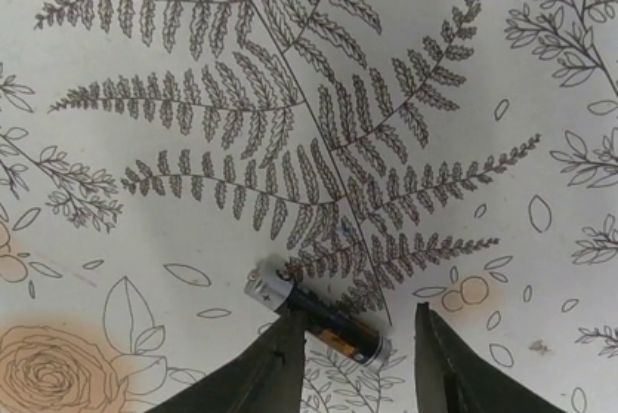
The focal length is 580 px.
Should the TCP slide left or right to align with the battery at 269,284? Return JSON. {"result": "left"}
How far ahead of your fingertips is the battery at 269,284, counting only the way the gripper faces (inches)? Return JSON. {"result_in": 0.4}
